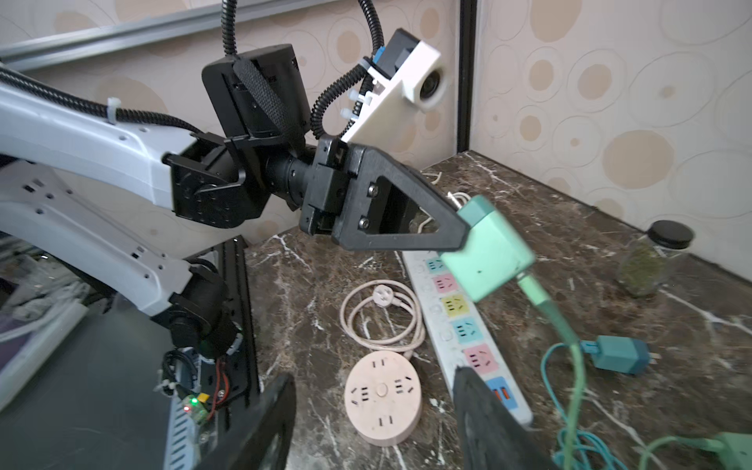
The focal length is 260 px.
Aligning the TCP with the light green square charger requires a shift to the right.
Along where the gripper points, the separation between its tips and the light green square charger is 6.0 cm.
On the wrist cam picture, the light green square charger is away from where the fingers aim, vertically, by 1.3 cm up.
